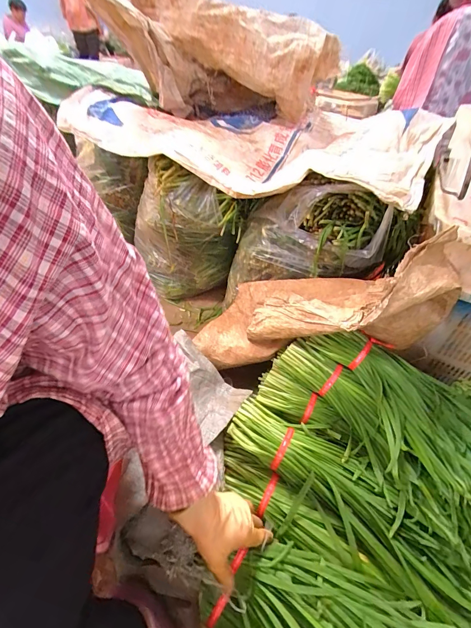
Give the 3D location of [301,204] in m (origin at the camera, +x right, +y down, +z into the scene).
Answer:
(0.126, -0.210, 0.609)

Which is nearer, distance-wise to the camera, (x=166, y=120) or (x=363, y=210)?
(x=363, y=210)

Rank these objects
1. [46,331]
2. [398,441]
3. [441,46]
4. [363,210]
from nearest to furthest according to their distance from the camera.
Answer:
[46,331] < [398,441] < [363,210] < [441,46]

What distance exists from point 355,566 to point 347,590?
0.110 feet

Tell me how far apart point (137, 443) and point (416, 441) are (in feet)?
1.535

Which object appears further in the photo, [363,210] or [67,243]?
[363,210]

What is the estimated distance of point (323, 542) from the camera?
49.4 cm

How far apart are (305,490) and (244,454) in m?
0.123

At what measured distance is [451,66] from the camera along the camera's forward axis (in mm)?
1166

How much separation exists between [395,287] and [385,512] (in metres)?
0.353

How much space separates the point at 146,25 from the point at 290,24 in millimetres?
317

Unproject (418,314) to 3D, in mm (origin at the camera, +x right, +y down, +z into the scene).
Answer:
(344, 2, 597)

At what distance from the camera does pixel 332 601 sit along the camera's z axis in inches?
17.10

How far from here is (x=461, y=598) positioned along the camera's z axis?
1.398ft

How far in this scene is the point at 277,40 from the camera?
717 millimetres

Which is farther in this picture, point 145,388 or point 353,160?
point 353,160

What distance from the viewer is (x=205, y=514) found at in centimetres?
39.9

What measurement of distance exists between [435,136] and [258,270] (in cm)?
54.7

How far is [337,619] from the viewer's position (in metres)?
0.420

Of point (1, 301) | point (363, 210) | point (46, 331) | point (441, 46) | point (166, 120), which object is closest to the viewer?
point (1, 301)

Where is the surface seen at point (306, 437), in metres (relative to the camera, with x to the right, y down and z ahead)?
(0.128, 0.223, 0.572)

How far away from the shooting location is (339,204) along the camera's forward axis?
0.617 metres

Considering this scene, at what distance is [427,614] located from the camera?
43.1 centimetres
